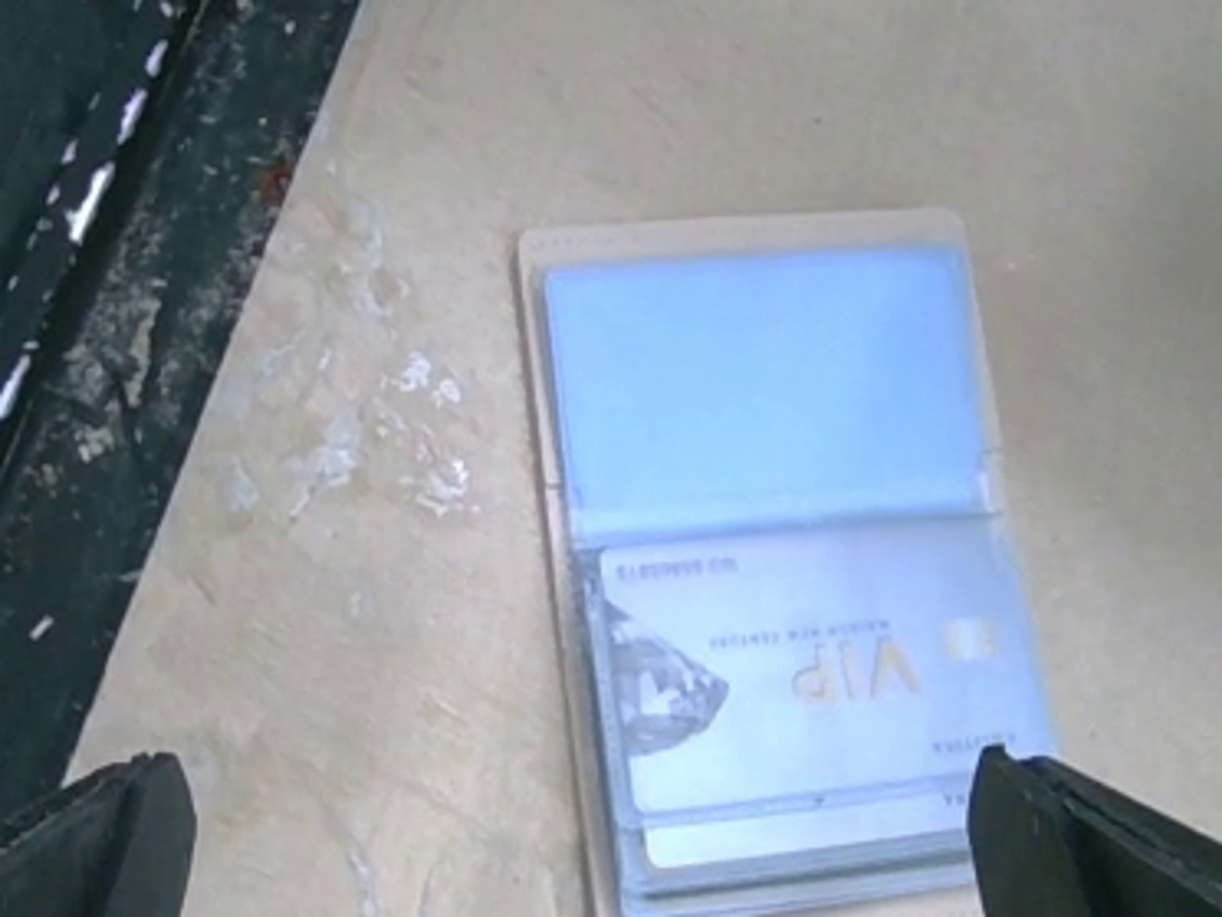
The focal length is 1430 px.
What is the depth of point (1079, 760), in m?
0.313
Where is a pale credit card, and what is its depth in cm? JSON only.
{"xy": [822, 665], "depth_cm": 29.1}
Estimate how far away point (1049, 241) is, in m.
0.342
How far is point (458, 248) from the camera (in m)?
0.316
